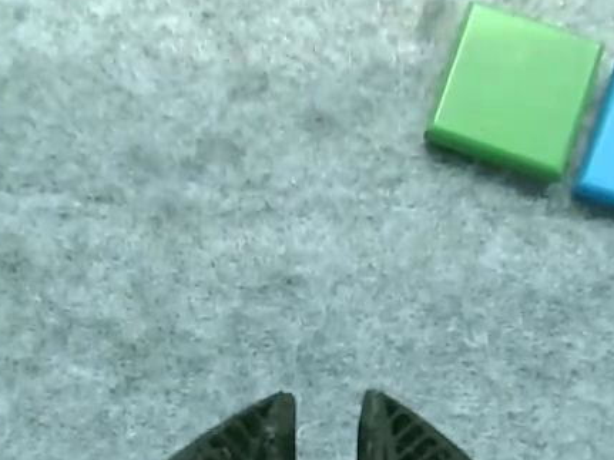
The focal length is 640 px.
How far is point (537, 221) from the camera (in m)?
0.164
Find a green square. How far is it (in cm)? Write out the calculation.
Location: (522, 76)
Endpoints: (491, 161), (538, 24)
Span in pixels = √((538 - 491)² + (161 - 24)²) = 145 px
Actual span ≈ 3.7 cm
Depth = focal length × actual span / span in pixels = 640 × 3.7 / 145 = 16.3 cm
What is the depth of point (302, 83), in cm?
16.9
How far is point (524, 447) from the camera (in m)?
0.159
